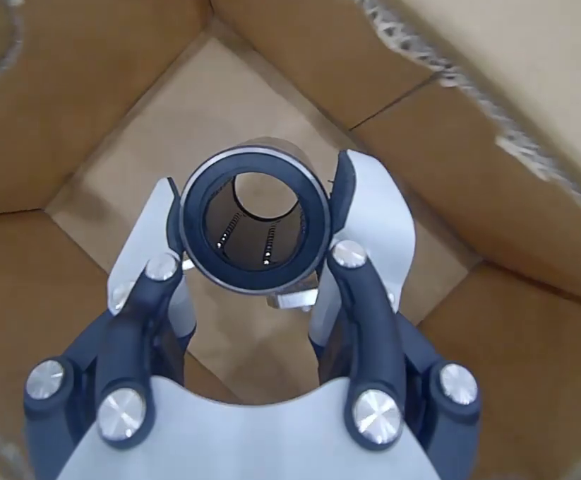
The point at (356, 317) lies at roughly 8.0 cm from the camera.
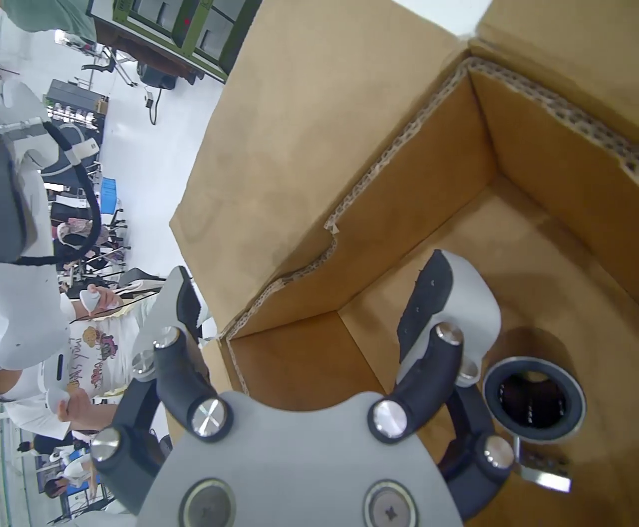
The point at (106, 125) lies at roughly 394.2 cm from the camera.
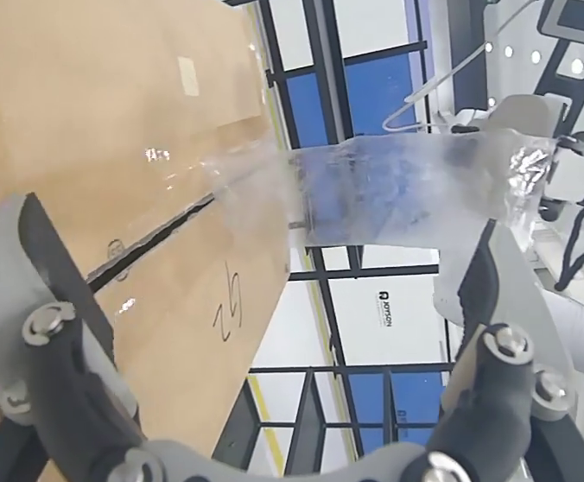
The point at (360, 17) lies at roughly 268.0 cm from the camera.
